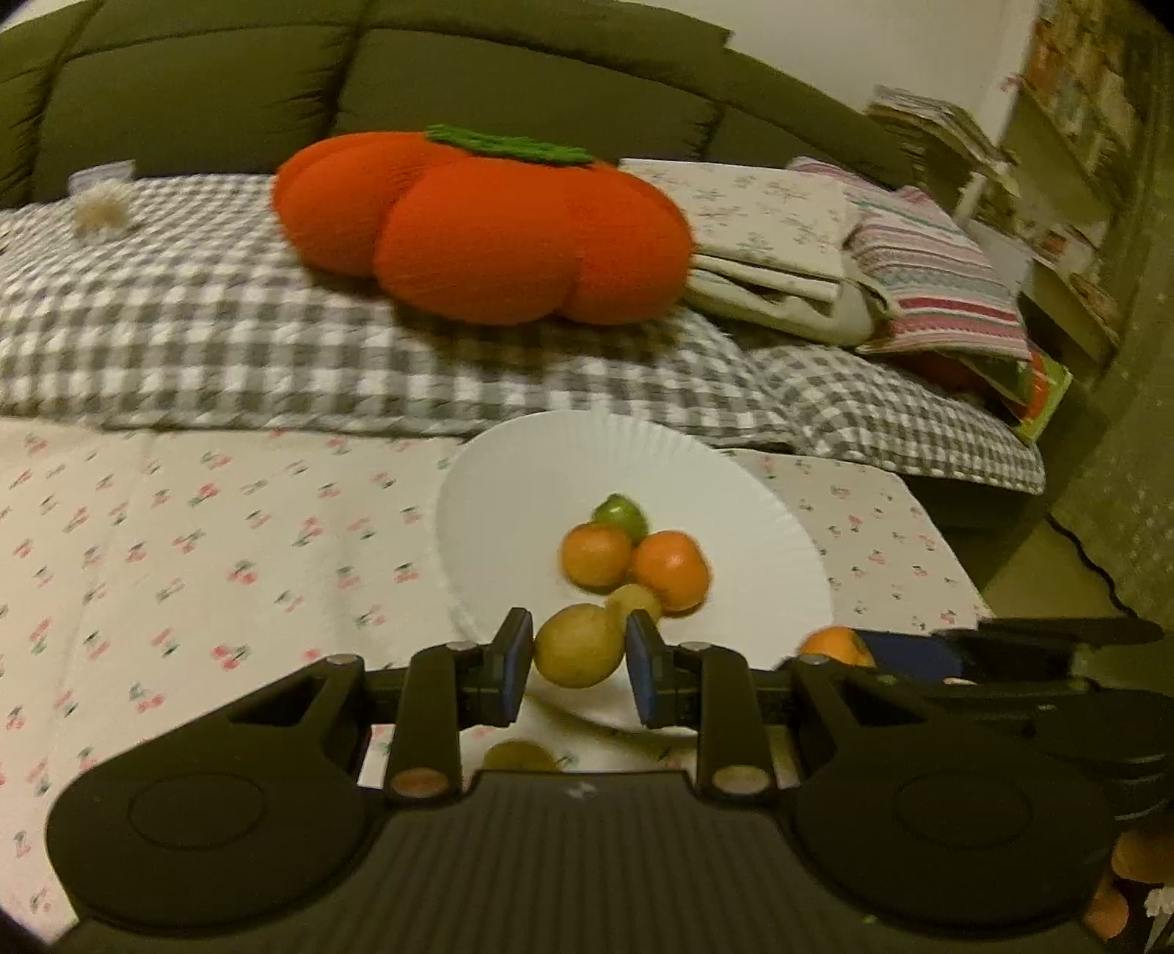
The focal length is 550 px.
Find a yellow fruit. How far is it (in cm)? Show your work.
Position in the image: (577, 643)
Opposite edges: (541, 674), (611, 624)
Size in the image = sqrt((611 - 541)^2 + (674 - 624)^2) = 86 px
True size: about 2.5 cm
Depth = focal length * true size / size in the image = 550 * 2.5 / 86 = 16.0 cm
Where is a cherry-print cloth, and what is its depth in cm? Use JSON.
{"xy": [173, 571], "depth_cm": 21.6}
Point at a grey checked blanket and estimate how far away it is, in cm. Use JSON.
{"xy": [197, 319], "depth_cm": 28.3}
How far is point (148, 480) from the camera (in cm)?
25.0
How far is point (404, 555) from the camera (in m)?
0.270
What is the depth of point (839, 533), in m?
0.390
